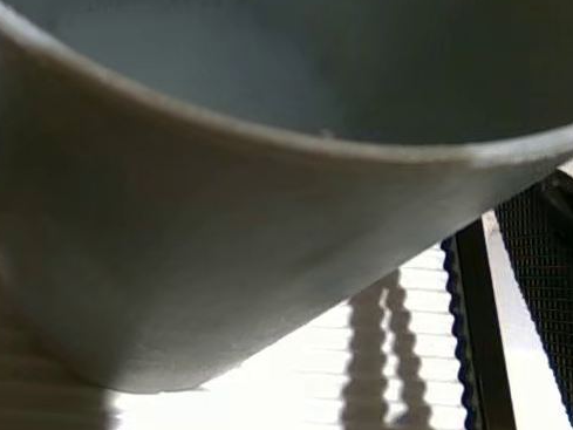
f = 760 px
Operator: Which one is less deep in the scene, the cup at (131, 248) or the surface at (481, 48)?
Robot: the cup at (131, 248)
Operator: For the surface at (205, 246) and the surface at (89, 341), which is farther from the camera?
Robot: the surface at (89, 341)
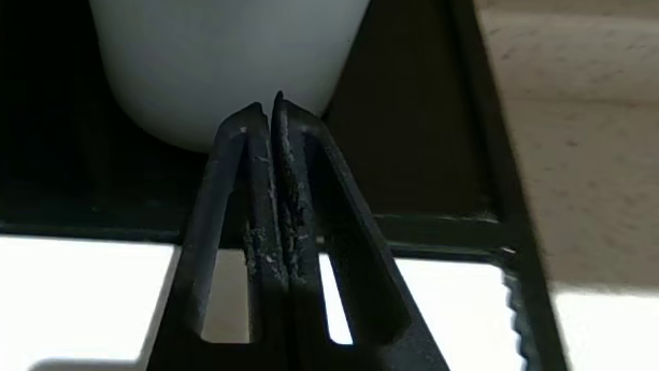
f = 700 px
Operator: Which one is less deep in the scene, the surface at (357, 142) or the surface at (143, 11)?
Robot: the surface at (143, 11)
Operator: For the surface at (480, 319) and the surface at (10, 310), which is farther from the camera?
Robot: the surface at (480, 319)
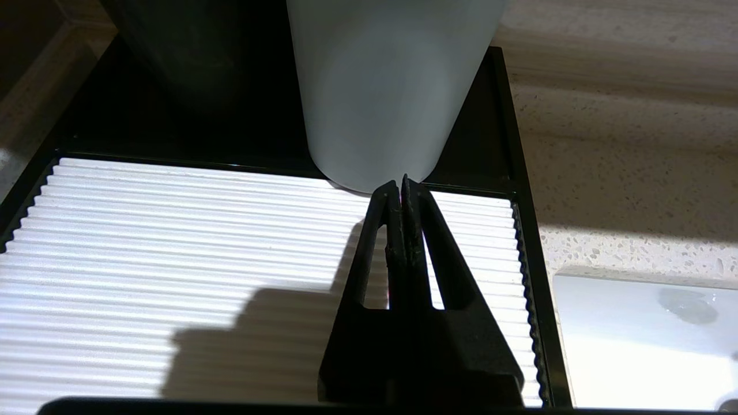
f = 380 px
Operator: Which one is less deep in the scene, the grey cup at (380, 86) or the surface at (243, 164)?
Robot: the grey cup at (380, 86)
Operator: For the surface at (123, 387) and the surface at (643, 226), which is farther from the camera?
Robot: the surface at (643, 226)
